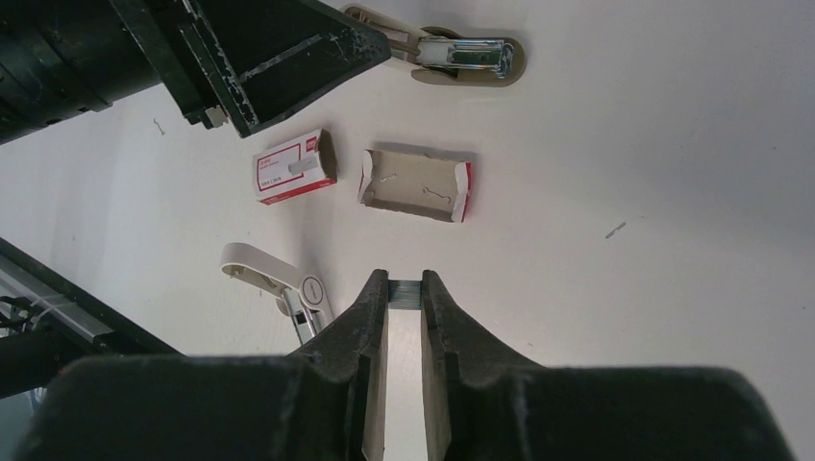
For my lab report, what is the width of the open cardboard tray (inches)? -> 1.5
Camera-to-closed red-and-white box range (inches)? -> 11.6
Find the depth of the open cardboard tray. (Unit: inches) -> 10.7
